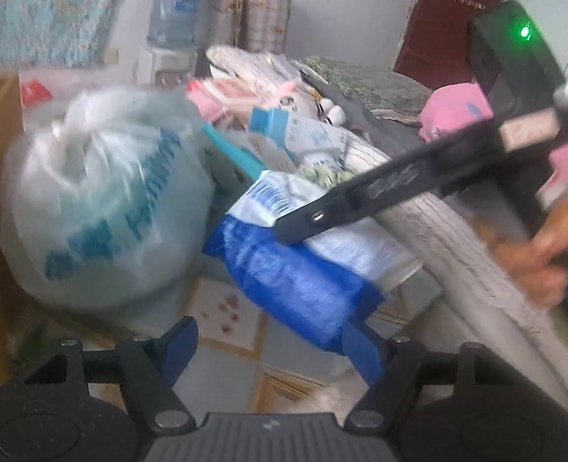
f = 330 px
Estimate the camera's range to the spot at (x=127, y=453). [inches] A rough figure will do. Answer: 2 in, roughly.
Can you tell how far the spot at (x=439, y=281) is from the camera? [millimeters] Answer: 342 mm, roughly.
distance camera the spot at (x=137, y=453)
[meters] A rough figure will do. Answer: Approximately 0.05 m.
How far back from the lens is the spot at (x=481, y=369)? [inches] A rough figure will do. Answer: I'd say 3 in.
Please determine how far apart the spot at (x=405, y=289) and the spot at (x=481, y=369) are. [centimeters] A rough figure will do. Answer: It comes to 26 cm.
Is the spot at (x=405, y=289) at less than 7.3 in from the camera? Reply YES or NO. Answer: NO
